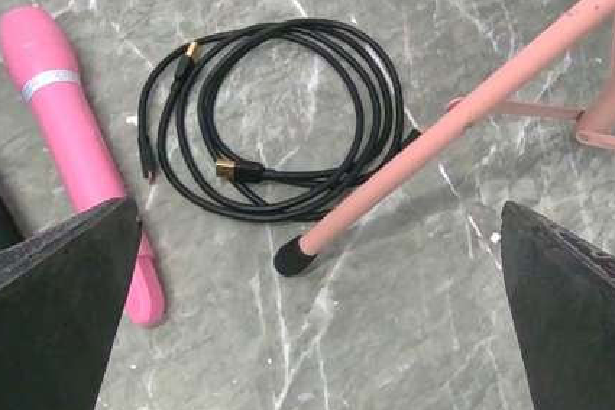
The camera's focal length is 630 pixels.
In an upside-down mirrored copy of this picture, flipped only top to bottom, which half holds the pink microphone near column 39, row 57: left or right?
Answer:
left
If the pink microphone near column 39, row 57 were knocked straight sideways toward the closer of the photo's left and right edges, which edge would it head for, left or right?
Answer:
left
